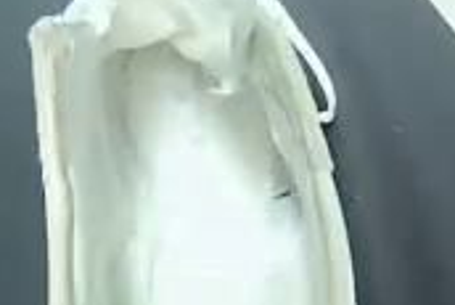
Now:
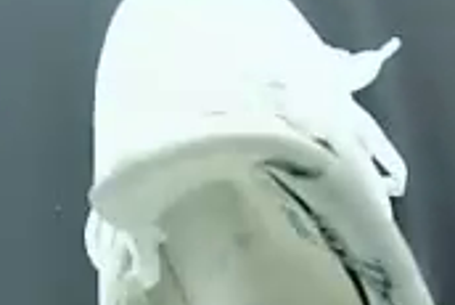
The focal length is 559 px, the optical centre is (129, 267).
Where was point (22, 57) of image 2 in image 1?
hidden
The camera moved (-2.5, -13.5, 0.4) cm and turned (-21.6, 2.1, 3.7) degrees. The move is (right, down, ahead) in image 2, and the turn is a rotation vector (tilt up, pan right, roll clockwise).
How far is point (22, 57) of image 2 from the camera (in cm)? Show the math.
In image 1: hidden, so can't triangulate
Estimated depth ≈ 26.0 cm
